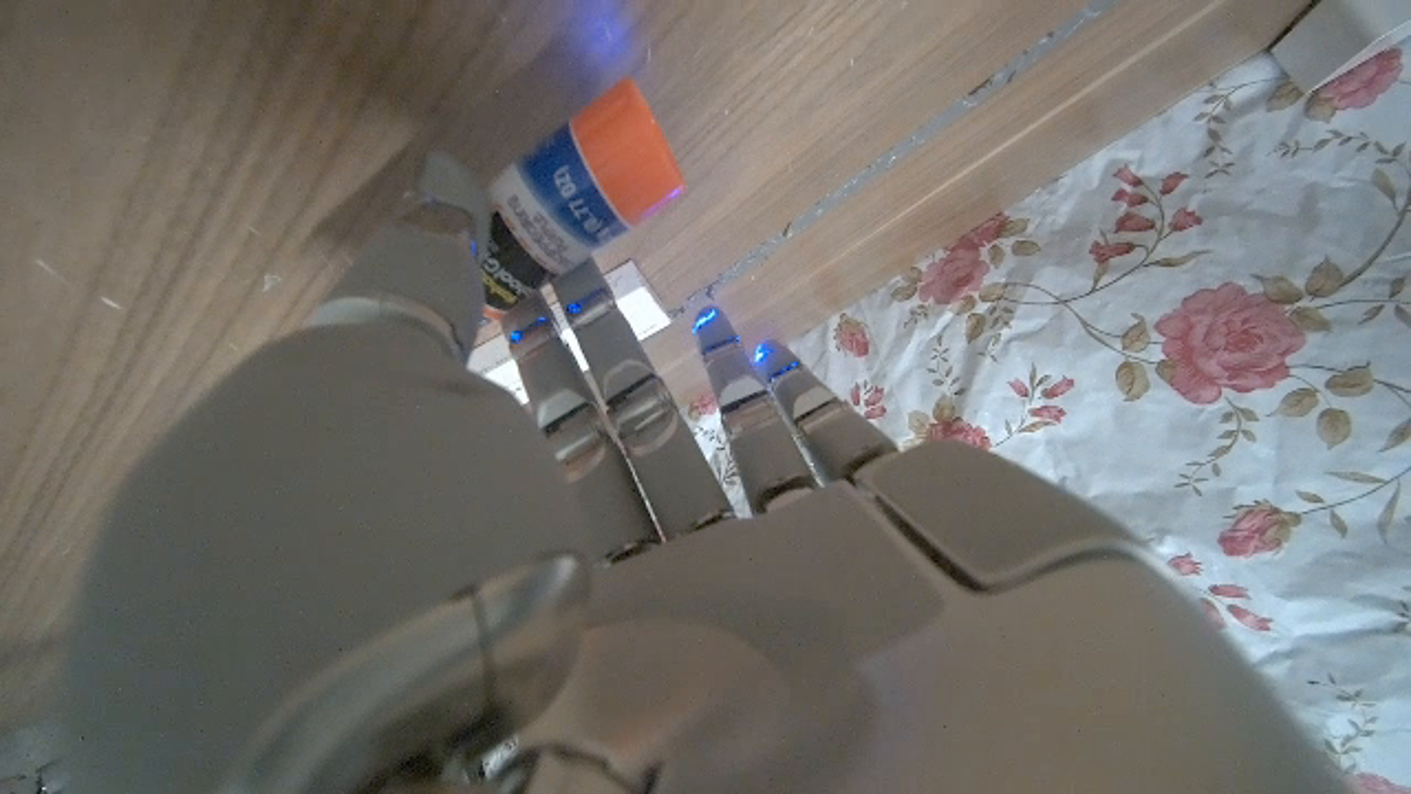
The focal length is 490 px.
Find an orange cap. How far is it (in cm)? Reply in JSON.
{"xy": [620, 135], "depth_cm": 10.7}
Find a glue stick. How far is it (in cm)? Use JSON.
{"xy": [596, 179], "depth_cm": 11.1}
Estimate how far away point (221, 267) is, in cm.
14.3
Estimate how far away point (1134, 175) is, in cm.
41.9
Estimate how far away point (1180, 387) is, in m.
0.380
